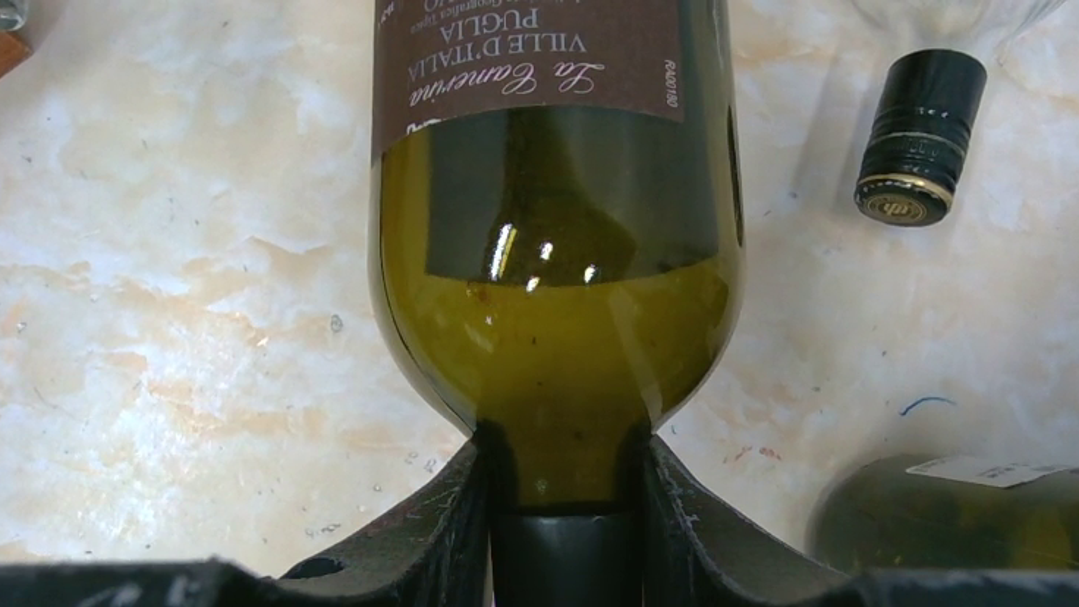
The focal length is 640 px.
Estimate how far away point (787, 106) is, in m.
0.236
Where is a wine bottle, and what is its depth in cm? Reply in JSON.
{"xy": [960, 512], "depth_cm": 15.2}
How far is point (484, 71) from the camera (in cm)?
9.6
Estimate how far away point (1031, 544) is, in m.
0.128
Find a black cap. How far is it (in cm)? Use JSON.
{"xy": [936, 79], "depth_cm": 19.1}
